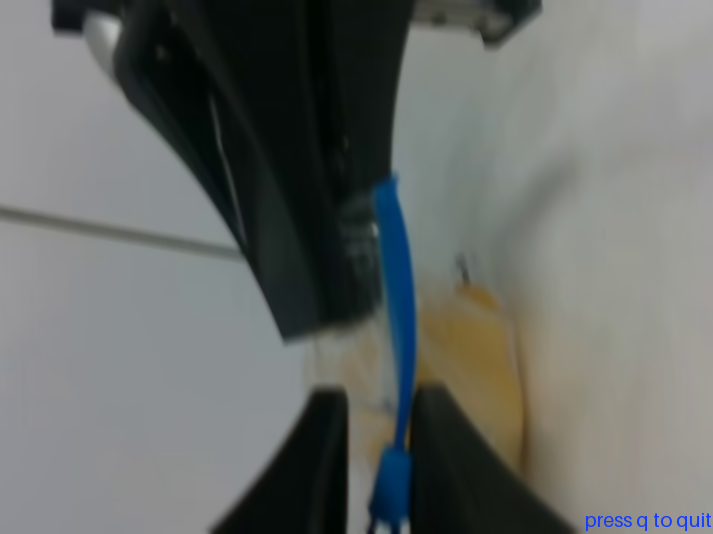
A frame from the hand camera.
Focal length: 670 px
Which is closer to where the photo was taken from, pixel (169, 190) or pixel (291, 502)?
pixel (291, 502)
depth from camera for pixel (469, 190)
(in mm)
378 mm
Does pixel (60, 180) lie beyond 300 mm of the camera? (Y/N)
Y
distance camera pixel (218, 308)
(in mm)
522 mm
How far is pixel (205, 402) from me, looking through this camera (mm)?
503 mm
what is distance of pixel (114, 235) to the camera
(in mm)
497 mm
